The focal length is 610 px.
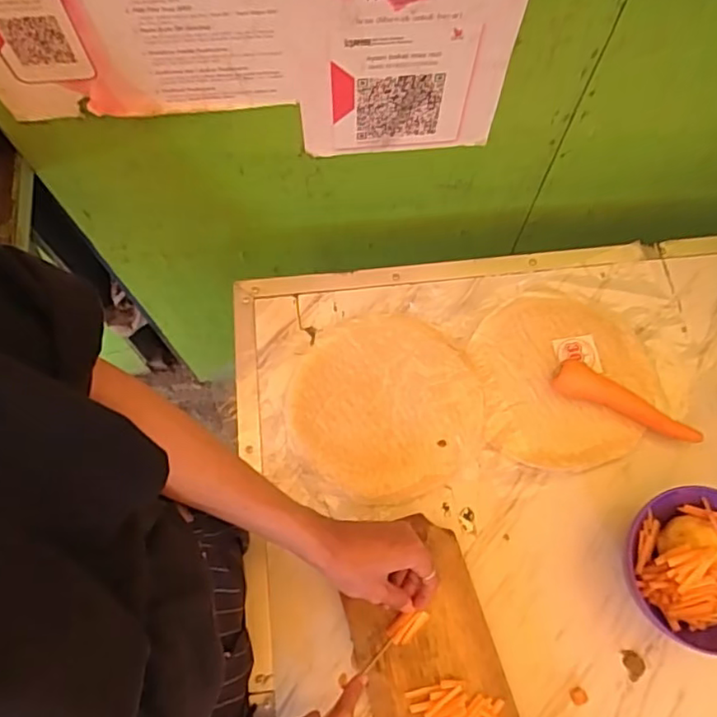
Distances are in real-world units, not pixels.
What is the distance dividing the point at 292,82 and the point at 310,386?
327mm

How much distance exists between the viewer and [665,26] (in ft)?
1.948

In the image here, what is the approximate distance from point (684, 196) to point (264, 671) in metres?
0.804

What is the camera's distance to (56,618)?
0.925 ft

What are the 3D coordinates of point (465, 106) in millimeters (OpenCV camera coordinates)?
(116, -275, 666)

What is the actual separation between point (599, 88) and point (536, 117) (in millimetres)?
70

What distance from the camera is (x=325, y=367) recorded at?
72.8 centimetres

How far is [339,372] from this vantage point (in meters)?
0.725

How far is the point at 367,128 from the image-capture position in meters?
0.679

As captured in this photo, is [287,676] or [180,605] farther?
[287,676]

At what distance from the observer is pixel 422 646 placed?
1.999ft

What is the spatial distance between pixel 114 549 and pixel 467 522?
42.1cm

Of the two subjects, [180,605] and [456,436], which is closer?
[180,605]

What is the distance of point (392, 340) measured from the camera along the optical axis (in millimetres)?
738

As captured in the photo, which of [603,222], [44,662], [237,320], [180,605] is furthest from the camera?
[603,222]

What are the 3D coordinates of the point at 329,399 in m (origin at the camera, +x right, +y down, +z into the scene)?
(-0.034, 0.048, 0.712)

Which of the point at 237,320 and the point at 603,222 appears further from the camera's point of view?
the point at 603,222

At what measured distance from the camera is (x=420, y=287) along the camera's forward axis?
76.6 centimetres

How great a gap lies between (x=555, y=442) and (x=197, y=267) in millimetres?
561

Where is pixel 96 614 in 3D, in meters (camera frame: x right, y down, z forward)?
(-0.132, 0.129, 0.308)

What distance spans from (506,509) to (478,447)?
0.239 feet

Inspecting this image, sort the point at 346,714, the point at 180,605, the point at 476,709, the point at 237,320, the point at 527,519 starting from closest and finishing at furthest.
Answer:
the point at 180,605, the point at 346,714, the point at 476,709, the point at 527,519, the point at 237,320

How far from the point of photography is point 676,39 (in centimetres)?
60.9
